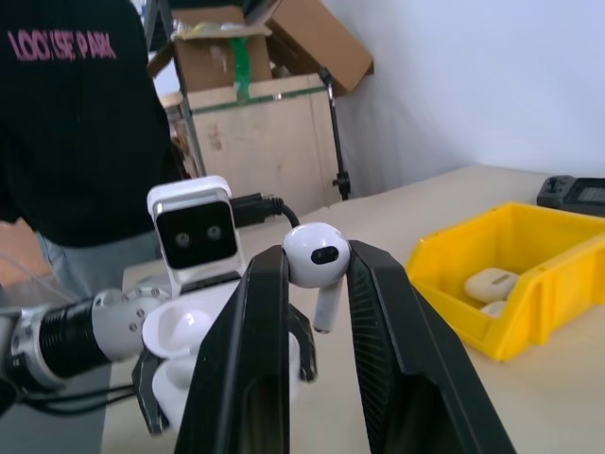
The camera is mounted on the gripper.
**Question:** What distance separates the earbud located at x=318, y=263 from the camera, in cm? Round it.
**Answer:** It's 10 centimeters away.

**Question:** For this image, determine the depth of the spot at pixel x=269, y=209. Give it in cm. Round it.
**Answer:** Estimated at 23 centimeters.

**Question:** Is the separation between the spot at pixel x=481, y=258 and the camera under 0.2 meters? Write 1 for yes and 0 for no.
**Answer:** 0

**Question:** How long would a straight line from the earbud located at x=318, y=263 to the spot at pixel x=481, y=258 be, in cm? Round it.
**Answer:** Around 39 centimeters, point to point.

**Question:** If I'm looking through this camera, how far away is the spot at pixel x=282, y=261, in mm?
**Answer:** The depth is 87 millimeters.

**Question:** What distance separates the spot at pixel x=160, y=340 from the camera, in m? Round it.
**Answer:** The camera is 0.14 meters from the spot at pixel x=160, y=340.

